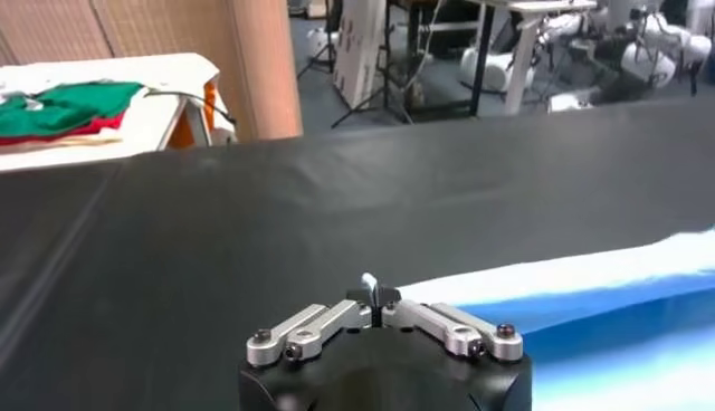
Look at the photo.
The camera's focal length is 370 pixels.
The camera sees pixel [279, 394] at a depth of 13 cm.
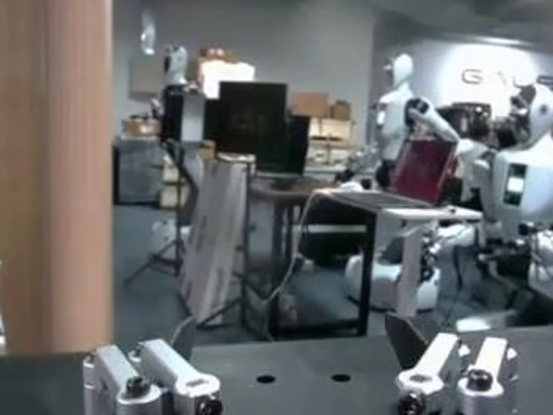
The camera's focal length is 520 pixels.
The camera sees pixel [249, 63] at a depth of 743 cm.
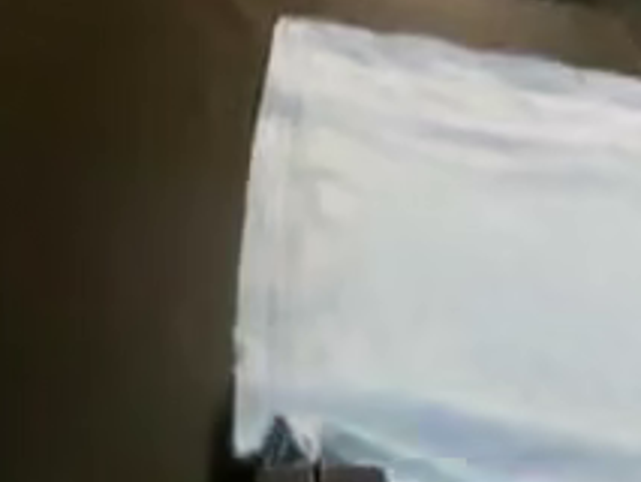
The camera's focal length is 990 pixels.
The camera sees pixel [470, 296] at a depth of 39 cm.
